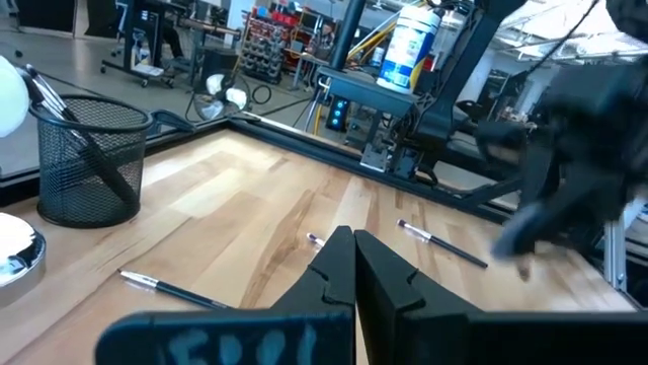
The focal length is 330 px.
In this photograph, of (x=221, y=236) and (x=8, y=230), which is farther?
(x=221, y=236)

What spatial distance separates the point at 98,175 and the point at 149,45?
4140mm

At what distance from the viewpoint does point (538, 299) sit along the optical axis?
41.2 centimetres

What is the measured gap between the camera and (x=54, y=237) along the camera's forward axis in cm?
27.0

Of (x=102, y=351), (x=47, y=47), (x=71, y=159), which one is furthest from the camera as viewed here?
(x=47, y=47)

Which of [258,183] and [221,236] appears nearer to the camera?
[221,236]

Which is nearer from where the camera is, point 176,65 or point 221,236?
point 221,236

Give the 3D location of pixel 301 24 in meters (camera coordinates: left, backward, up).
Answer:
(0.340, -4.325, 2.125)

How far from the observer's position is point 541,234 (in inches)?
10.03

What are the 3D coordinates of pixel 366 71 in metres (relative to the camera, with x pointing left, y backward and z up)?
(-0.130, -1.088, 0.378)

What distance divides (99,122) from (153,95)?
358.7 cm

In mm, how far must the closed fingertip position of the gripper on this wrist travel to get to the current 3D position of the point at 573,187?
227

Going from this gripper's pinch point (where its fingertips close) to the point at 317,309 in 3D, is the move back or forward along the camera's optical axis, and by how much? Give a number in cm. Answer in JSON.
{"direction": "back", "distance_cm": 5.2}

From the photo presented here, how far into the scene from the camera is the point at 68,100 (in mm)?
296

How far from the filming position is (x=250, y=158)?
0.553 m

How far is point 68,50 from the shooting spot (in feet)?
13.033

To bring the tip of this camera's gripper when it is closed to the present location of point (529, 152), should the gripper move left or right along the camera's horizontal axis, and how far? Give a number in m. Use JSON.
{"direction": "right", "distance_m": 0.166}

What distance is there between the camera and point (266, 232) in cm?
37.0

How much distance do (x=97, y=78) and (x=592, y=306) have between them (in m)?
4.235

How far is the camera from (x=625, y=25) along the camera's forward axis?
0.286m

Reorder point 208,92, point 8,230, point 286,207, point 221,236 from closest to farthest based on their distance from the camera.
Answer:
point 8,230, point 221,236, point 286,207, point 208,92

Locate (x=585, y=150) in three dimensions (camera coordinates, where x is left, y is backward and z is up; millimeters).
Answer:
(-199, -250, 27)

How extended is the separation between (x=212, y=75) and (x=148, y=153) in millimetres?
2974

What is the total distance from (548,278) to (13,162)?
65.9cm

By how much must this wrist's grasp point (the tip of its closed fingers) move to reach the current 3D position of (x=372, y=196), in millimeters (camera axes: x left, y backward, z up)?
(-67, -450, 1)

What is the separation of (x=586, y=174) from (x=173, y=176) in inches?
17.01

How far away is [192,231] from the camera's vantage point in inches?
13.06
